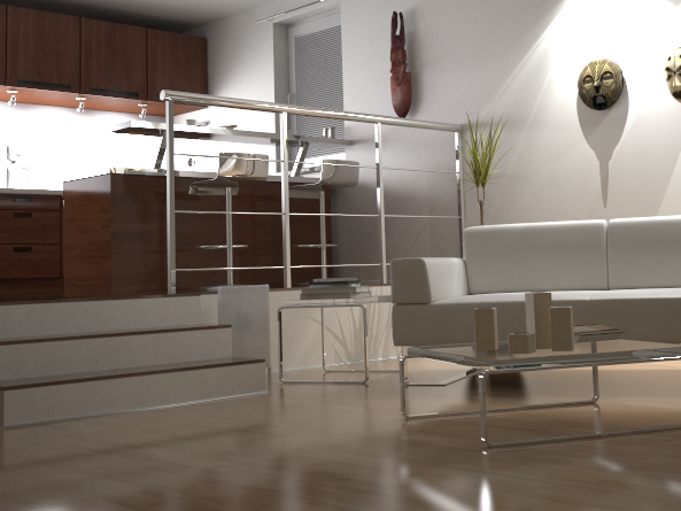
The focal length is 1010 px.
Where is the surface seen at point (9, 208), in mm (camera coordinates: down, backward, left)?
(-366, -7715, 2496)

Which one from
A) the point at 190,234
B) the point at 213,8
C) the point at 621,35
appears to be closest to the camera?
the point at 621,35

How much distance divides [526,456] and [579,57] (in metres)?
3.77

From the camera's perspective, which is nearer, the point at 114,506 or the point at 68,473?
the point at 114,506

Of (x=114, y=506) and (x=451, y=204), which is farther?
(x=451, y=204)

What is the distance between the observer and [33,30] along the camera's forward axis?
25.8 ft

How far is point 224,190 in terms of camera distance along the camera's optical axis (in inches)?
263

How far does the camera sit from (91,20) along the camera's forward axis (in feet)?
26.9

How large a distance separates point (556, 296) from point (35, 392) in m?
2.14

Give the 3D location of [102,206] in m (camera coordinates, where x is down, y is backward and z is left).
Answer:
(-0.32, -6.46, 1.51)

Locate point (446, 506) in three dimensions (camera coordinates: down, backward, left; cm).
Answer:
(55, -227, -23)

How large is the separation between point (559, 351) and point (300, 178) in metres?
4.44

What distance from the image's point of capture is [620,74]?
578 cm

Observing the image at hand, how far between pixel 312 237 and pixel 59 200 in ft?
6.83

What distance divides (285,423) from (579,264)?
74.1 inches

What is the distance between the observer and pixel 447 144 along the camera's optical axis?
6.84 meters

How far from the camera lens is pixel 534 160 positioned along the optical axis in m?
6.29

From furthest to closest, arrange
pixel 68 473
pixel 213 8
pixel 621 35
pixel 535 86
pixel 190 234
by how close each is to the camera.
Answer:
pixel 213 8 > pixel 190 234 > pixel 535 86 > pixel 621 35 > pixel 68 473

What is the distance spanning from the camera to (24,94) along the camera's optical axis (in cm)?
809

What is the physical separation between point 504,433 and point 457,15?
4165mm

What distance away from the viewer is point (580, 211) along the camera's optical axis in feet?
19.8

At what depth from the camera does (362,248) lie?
748 cm

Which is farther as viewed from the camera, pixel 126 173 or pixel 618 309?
pixel 126 173
